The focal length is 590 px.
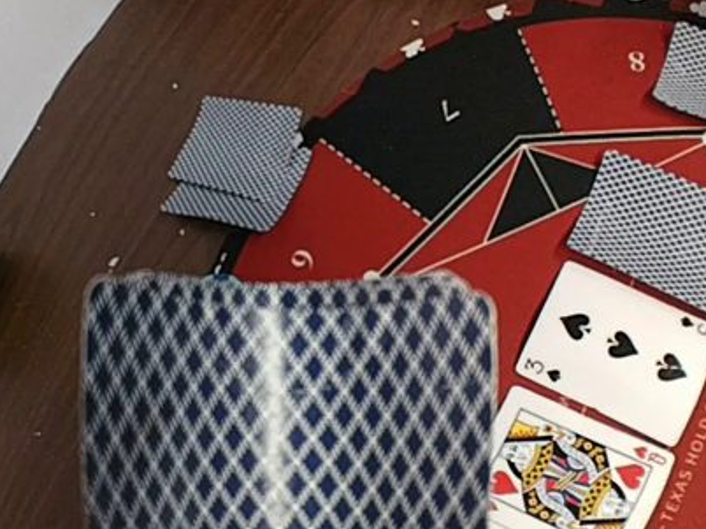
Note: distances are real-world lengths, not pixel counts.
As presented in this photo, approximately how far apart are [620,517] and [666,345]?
0.079m

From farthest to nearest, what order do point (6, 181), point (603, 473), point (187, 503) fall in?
1. point (6, 181)
2. point (603, 473)
3. point (187, 503)

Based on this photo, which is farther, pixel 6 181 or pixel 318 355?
pixel 6 181

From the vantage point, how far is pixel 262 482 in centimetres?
6.3

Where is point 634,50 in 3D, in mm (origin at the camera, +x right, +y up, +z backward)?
(165, 122, -302)

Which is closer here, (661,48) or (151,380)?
(151,380)

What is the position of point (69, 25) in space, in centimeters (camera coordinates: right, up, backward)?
(-24.4, 20.9, -44.4)

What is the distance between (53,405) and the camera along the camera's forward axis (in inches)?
13.57

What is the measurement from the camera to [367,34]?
0.366m

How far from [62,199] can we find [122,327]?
39.1 centimetres

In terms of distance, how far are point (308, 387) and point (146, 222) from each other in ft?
1.091

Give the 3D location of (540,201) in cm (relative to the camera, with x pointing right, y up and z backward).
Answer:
(9.6, 3.2, -29.2)

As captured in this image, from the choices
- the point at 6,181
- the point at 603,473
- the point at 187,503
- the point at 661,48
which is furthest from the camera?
the point at 6,181

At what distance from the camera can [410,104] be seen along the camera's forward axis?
33.5 centimetres

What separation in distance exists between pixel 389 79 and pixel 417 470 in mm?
311

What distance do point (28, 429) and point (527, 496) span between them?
31.1cm

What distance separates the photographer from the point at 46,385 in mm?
351

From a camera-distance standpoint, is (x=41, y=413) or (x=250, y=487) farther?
(x=41, y=413)

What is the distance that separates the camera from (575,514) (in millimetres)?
235

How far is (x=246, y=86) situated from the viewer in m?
0.382

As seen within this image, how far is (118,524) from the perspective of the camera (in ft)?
0.205

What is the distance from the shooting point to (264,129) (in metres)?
0.353

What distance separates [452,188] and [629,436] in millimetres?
154
